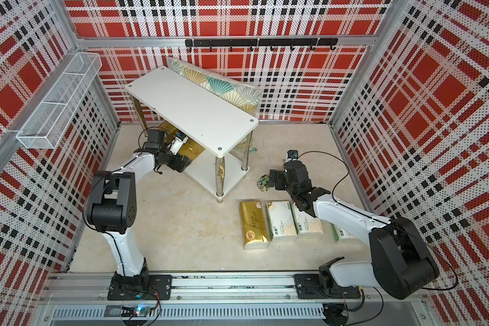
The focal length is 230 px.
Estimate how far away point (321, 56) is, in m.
0.99
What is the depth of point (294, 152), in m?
0.79
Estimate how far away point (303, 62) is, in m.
1.02
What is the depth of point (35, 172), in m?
0.72
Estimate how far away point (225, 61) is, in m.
1.02
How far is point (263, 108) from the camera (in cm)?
125.2
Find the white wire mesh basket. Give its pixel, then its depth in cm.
(41, 131), 69.0 cm
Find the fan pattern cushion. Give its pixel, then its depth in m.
(247, 99), 0.812 m
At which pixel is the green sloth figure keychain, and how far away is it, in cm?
(263, 183), 98.8 cm
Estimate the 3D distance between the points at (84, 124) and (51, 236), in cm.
45.2
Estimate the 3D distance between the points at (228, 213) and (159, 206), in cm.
28.6
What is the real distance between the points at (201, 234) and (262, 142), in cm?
54.0
